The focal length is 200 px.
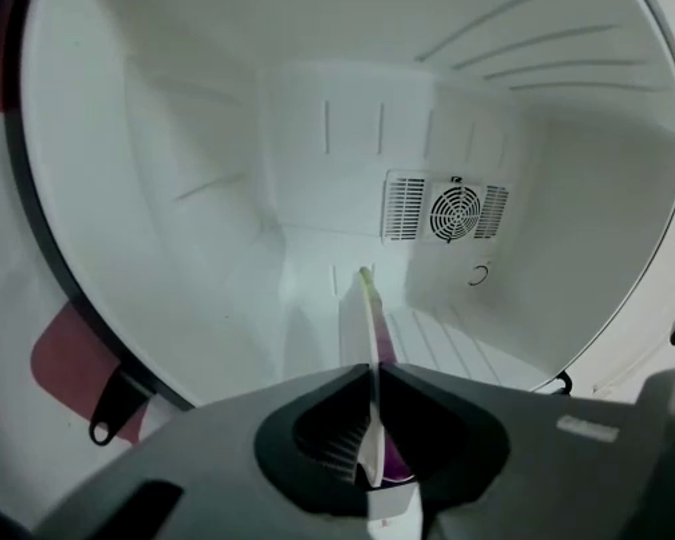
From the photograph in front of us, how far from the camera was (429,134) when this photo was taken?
0.208 metres

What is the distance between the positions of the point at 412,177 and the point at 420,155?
30 millimetres

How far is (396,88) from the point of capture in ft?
0.590

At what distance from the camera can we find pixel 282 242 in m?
0.288

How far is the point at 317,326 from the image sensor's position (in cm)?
32.7

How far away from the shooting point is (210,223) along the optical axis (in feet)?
0.488

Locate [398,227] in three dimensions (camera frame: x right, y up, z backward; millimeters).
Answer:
(90, 63, -283)

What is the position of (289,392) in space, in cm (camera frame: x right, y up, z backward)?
(-2.1, -5.1, -7.8)

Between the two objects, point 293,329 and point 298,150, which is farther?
point 293,329

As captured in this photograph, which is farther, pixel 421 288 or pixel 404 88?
pixel 421 288

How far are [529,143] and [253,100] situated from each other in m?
0.380

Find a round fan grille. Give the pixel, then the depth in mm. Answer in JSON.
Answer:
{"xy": [449, 211], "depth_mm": 266}

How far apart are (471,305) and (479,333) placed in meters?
0.069

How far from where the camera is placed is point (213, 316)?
14.8cm

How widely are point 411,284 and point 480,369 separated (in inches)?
7.17

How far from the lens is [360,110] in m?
0.197

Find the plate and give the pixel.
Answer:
(369, 330)

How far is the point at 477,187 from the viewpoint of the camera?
245 millimetres

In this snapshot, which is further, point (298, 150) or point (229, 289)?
point (298, 150)
